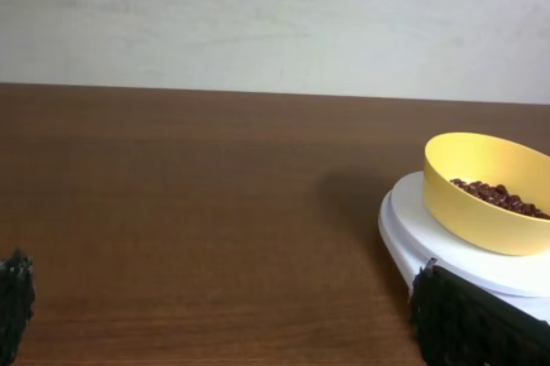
Centering the tool tip on the bowl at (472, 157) calls for a sideways translation of 8.6 in right.
The fingertips would draw even with the bowl after a forward move of 10.0 in.
The sideways and vertical offset from the gripper's axis to the scale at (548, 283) is 8.9 in right and 5.7 in down.
